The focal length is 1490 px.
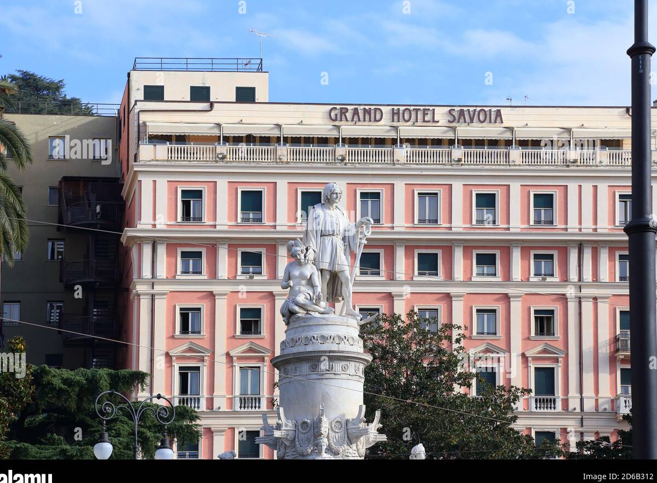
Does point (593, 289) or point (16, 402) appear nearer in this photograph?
point (16, 402)

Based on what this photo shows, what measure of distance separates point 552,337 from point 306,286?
1807 inches

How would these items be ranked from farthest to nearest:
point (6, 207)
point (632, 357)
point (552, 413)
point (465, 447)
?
point (552, 413)
point (465, 447)
point (6, 207)
point (632, 357)

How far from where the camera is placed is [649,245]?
40.7 ft

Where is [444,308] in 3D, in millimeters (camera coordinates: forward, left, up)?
(75002, -5812, -3353)

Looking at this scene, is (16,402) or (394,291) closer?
(16,402)

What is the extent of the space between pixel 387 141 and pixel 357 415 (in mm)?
50786

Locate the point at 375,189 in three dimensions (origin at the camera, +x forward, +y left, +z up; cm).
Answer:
(7620, -241, 265)

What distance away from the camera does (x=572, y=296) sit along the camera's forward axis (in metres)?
75.4

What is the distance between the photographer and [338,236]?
3158cm

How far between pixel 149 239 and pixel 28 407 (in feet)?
42.5

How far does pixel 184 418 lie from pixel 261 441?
32.4 meters

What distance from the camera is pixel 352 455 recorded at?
28.9 metres

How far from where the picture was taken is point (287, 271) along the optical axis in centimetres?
3093

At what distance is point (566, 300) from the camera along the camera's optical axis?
248 feet

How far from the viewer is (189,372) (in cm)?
7259

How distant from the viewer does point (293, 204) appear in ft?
248

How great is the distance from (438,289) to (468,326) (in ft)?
8.33

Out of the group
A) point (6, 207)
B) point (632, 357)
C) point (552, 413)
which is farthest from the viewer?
point (552, 413)

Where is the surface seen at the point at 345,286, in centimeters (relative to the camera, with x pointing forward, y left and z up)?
(3144, -36, -94)

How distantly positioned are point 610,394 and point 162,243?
76.8 feet

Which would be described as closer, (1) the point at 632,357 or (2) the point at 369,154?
(1) the point at 632,357

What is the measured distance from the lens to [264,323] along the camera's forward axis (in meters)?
74.1
